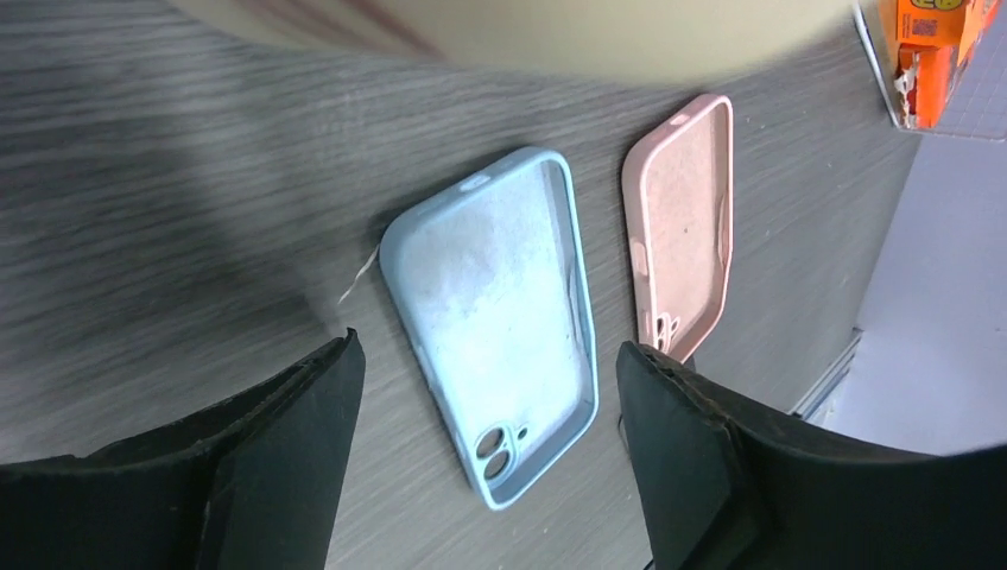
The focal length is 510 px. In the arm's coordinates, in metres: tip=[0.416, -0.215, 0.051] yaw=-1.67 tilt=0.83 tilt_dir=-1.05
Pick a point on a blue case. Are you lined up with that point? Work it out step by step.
Blue case: pixel (483, 272)
Where the gripper would land if lowered straight down: (428, 310)
Offset right in the image ≈ 0.023 m
Offset up in the image ≈ 0.007 m
Image right, in the arm's axes = (cos(yaw), sin(yaw)) = (cos(-1.67), sin(-1.67)) = (-0.099, -0.995)
Image up, in the arm's axes = (-sin(yaw), cos(yaw)) = (0.995, -0.099)
Move = offset right × image right + offset up × image up = 0.023 × (-0.099, -0.995) + 0.007 × (0.995, -0.099) = (0.005, -0.024) m
New position = tip + move = (0.416, -0.215) + (0.005, -0.024) = (0.421, -0.239) m
Distance to move = √(0.005² + (-0.024)²) = 0.025 m
Lined up (within 0.02 m)? 0.025 ≥ 0.02, so no
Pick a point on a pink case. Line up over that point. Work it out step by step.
Pink case: pixel (679, 163)
Where the gripper would land if lowered straight down: (428, 310)
Offset right in the image ≈ 0.143 m
Offset up in the image ≈ 0.031 m
Image right, in the arm's axes = (cos(yaw), sin(yaw)) = (cos(-1.67), sin(-1.67)) = (-0.099, -0.995)
Image up, in the arm's axes = (-sin(yaw), cos(yaw)) = (0.995, -0.099)
Move = offset right × image right + offset up × image up = 0.143 × (-0.099, -0.995) + 0.031 × (0.995, -0.099) = (0.017, -0.145) m
New position = tip + move = (0.416, -0.215) + (0.017, -0.145) = (0.433, -0.360) m
Distance to move = √(0.017² + (-0.145)²) = 0.146 m
Already lined up (within 0.02 m)? 0.146 ≥ 0.02, so no
